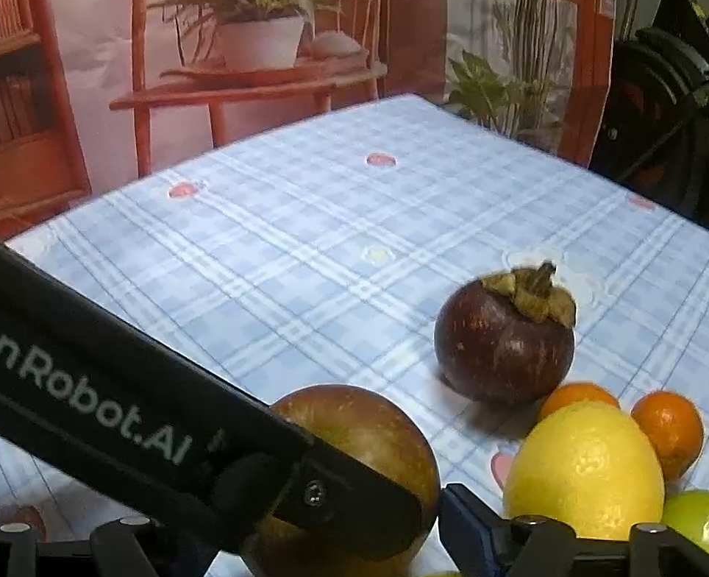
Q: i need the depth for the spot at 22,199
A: Approximately 0.808 metres.
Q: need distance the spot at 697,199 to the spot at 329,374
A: Approximately 1.080 metres.
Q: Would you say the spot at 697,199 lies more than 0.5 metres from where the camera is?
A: Yes.
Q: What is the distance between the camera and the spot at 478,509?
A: Approximately 0.108 metres.
